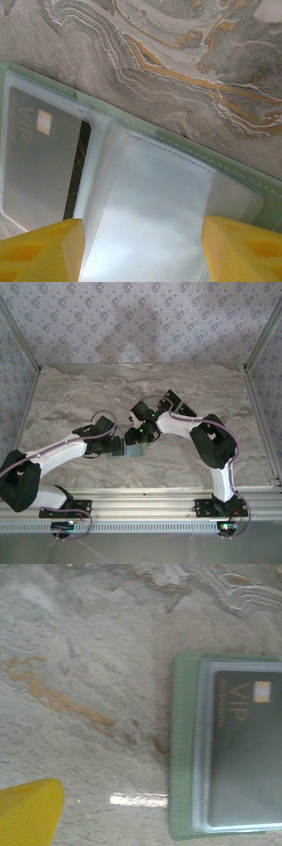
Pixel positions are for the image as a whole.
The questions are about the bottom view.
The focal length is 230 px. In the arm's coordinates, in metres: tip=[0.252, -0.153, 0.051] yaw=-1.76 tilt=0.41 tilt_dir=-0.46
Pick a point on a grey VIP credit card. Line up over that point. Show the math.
Grey VIP credit card: pixel (253, 752)
Going straight down, the gripper lands at: (167, 766)
Gap right in the picture ≈ 0.046 m
Gap up in the picture ≈ 0.008 m
Picture right, in the arm's axes = (cos(yaw), sin(yaw)) = (cos(-1.76), sin(-1.76)) = (-0.188, -0.982)
Picture up, in the arm's axes = (-sin(yaw), cos(yaw)) = (0.982, -0.188)
Move = gap right × picture right + gap up × picture up = 0.046 × (-0.188, -0.982) + 0.008 × (0.982, -0.188) = (-0.001, -0.047) m
New position = tip + move = (0.252, -0.153) + (-0.001, -0.047) = (0.251, -0.200) m
Length of the move = √((-0.001)² + (-0.047)²) = 0.047 m
Already lined up (within 0.02 m)? 0.047 ≥ 0.02, so no
